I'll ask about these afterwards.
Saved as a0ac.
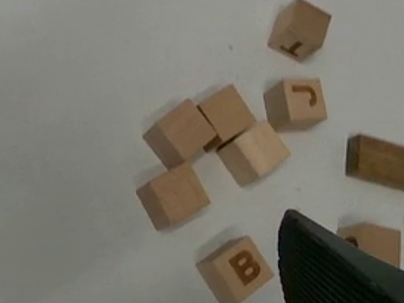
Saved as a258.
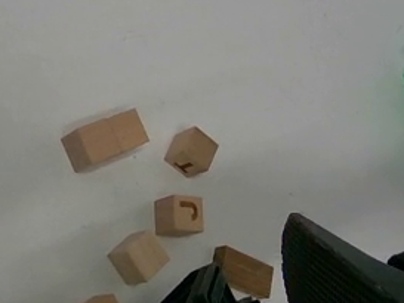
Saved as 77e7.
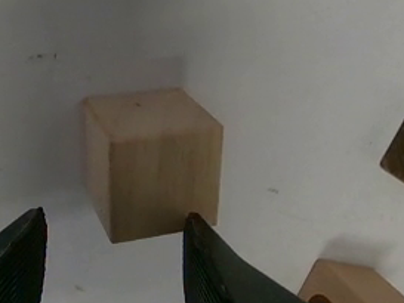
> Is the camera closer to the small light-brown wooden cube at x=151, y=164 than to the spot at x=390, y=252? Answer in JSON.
{"answer": true}
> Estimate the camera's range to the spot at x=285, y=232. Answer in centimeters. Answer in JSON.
{"answer_cm": 20.8}
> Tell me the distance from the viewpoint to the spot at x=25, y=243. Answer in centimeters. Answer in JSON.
{"answer_cm": 12.4}
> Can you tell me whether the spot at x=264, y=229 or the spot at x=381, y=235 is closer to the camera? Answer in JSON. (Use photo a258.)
{"answer": "spot at x=264, y=229"}
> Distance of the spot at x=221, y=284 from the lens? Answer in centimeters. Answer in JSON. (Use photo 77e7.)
{"answer_cm": 9.6}
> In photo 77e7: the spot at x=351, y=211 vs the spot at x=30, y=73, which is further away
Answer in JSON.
{"answer": "spot at x=351, y=211"}
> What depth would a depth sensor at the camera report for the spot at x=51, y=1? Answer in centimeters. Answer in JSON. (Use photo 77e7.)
{"answer_cm": 14.3}
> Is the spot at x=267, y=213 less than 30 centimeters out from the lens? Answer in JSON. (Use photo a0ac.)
{"answer": false}
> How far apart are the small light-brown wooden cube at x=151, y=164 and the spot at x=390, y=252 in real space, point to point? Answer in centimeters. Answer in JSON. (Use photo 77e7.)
{"answer_cm": 13.1}
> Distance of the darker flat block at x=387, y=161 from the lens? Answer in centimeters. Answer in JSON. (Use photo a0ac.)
{"answer_cm": 43.4}
